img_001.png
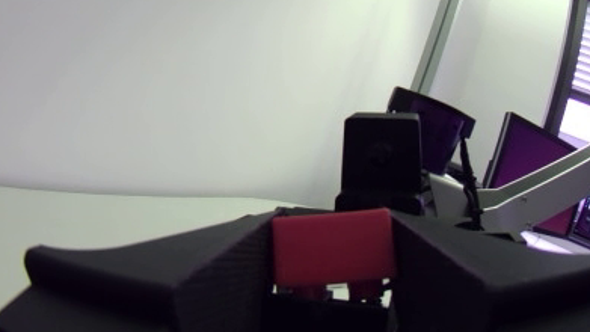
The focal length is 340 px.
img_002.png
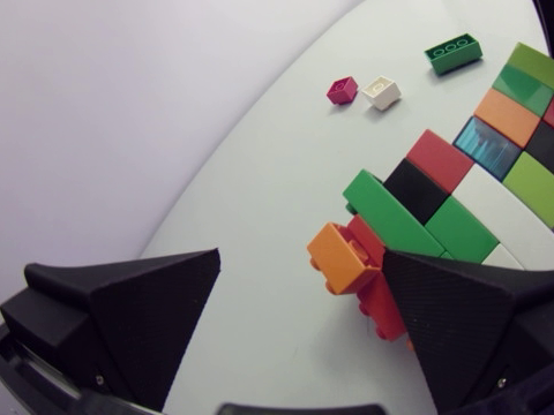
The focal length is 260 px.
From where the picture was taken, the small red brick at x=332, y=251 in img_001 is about 3.3 inches away.
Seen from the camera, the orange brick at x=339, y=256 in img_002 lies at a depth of 4.6 inches.
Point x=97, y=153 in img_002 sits 19.9 inches from the camera.
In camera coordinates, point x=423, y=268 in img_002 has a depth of 2.9 inches.
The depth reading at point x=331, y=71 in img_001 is 40.3 inches.
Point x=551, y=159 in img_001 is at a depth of 45.2 inches.
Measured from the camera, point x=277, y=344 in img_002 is 7.5 inches away.
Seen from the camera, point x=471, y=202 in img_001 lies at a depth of 9.7 inches.
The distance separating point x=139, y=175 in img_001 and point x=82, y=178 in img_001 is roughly 5.4 inches.
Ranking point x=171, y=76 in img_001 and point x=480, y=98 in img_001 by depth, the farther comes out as point x=480, y=98 in img_001.
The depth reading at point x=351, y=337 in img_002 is 6.0 inches.
